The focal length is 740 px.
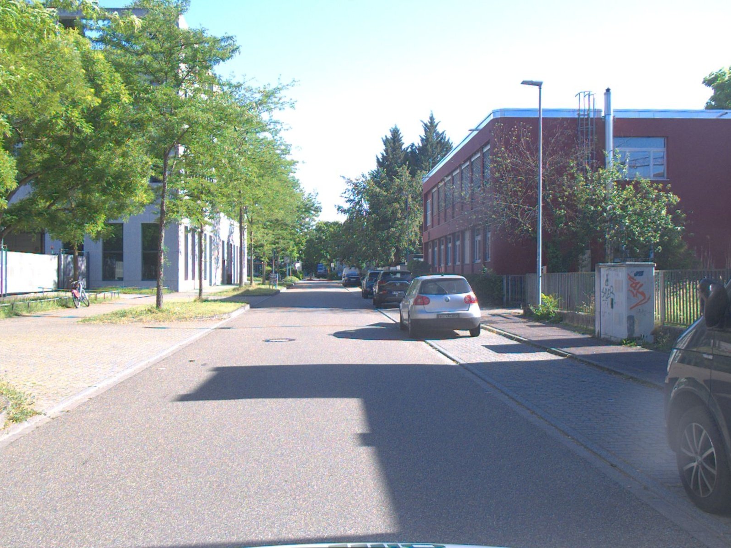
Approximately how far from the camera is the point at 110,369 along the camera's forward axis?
1212 centimetres

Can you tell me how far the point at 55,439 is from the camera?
7052 millimetres

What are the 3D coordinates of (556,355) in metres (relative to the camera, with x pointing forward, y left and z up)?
(13.78, -3.54, -1.44)

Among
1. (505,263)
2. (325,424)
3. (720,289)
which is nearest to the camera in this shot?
(720,289)

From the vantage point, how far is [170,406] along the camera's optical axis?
28.6 ft

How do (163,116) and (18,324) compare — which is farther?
(163,116)

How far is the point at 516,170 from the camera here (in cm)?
3525

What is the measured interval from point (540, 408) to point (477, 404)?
73 cm

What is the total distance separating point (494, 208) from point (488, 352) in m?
18.5

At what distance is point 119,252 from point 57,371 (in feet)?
136

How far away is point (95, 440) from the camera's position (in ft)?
22.7

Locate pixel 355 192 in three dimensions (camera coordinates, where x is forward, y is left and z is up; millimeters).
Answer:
(75310, 1078, 7876)

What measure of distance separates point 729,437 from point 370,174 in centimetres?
7206

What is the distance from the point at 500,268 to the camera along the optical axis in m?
35.3

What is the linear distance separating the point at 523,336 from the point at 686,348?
11863mm

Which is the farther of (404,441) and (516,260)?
(516,260)

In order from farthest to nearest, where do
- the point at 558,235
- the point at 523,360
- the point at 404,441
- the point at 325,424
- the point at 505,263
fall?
the point at 505,263
the point at 558,235
the point at 523,360
the point at 325,424
the point at 404,441

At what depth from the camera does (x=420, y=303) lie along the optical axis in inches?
704

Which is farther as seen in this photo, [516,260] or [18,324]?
[516,260]

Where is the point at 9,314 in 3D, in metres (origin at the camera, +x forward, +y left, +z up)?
(23.40, 11.41, -1.23)

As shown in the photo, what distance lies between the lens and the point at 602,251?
3539 cm

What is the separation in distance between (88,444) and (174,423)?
1.06 meters

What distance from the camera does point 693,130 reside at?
3571 cm
